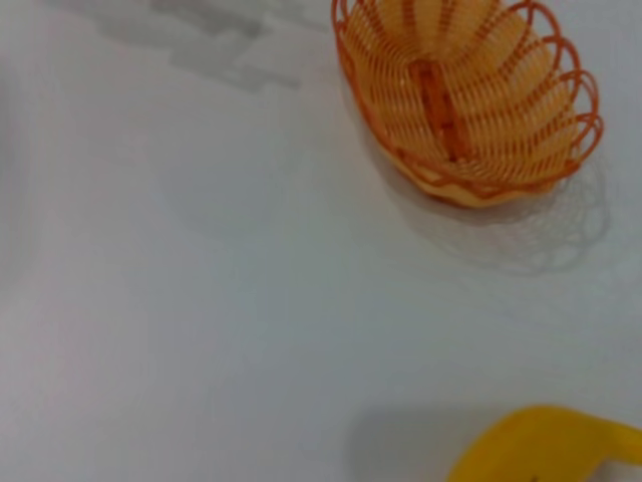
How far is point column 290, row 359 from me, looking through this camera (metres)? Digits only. 0.256
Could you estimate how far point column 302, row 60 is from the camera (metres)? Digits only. 0.364
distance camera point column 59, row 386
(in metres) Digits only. 0.243
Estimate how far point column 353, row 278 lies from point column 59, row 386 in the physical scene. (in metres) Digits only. 0.130
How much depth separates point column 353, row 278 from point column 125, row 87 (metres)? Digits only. 0.058
